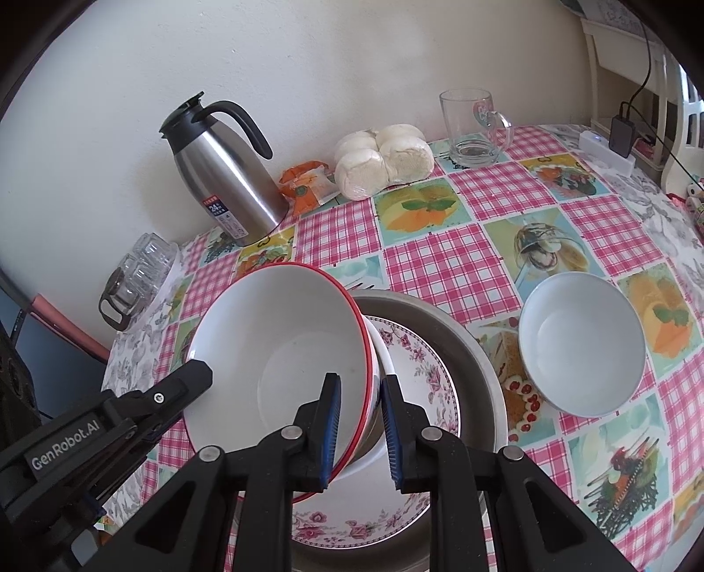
camera to point x=216, y=495 distance pls
Tell me briefly.
=> Approximately 0.051 m.
So how far away from us is point x=288, y=153 in this picture? Tell me briefly.
=> That's 0.471 m.
Compute the depth of point x=243, y=162 in camera coordinates. Tell me briefly.
=> Looks like 0.354 m.
Find the distance between point x=570, y=330 and the camera. Tell me briefly.
=> Maybe 0.172 m.
